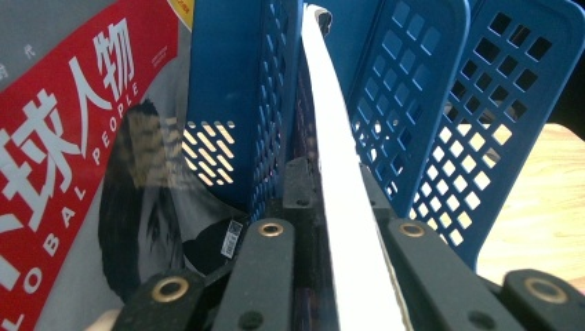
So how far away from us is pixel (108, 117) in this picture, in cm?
It's about 11.8 centimeters away.
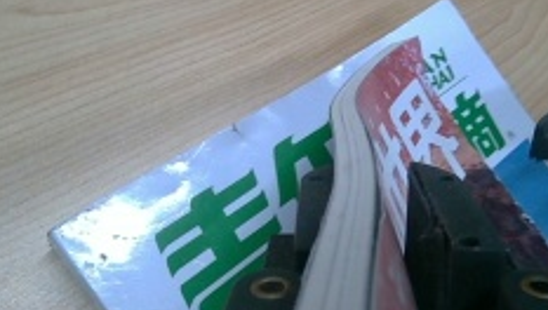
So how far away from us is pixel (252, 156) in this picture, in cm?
It's about 17.2 centimeters away.
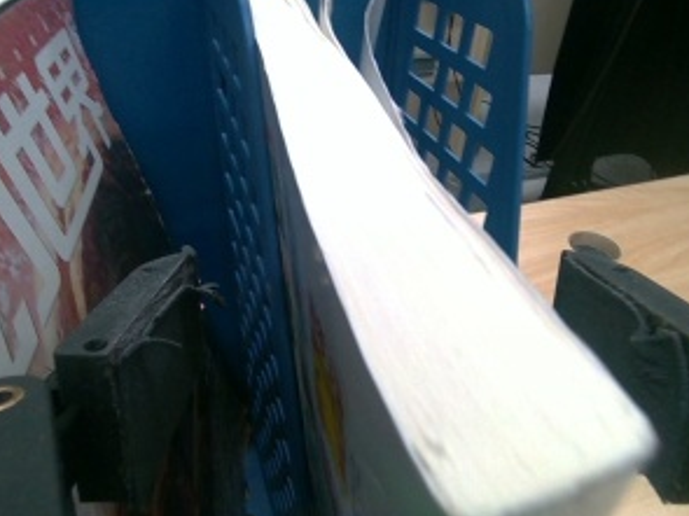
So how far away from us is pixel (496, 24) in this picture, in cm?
It's about 16.1 centimeters away.
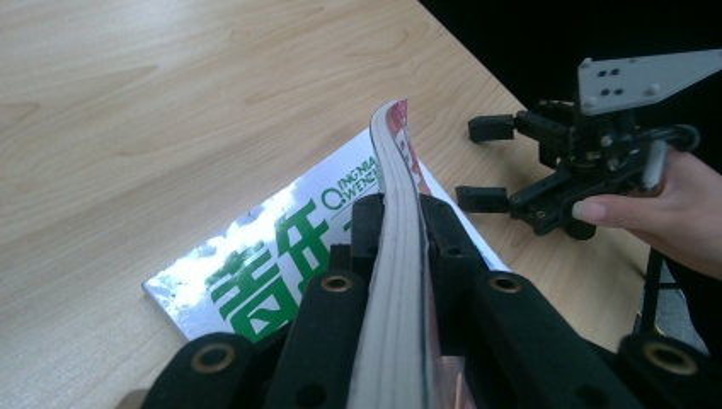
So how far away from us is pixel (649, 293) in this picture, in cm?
It's about 36.6 centimeters away.
